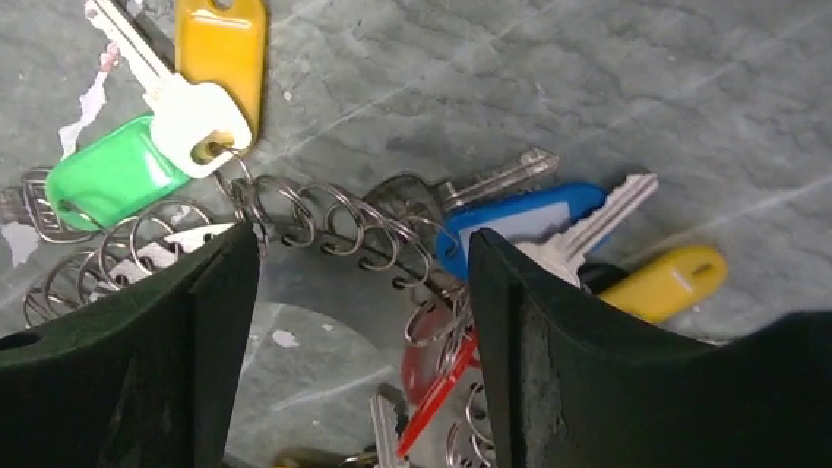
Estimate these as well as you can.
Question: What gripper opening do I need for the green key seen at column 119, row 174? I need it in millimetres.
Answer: Something like 22 millimetres.

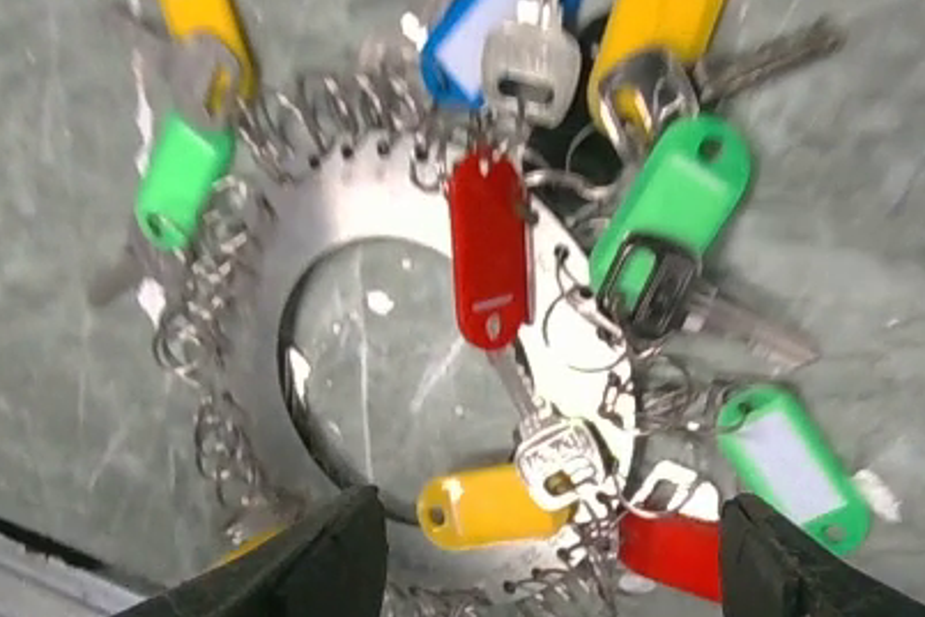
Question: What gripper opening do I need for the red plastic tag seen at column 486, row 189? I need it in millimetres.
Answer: Something like 19 millimetres.

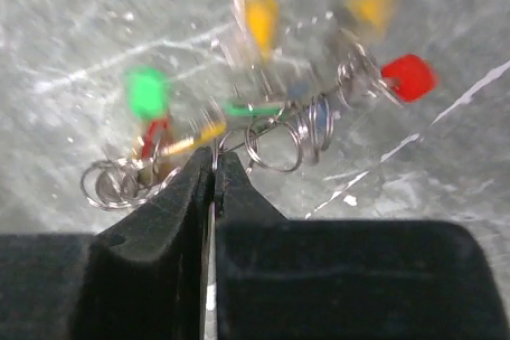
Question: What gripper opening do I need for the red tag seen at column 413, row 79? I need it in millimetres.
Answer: Something like 29 millimetres.

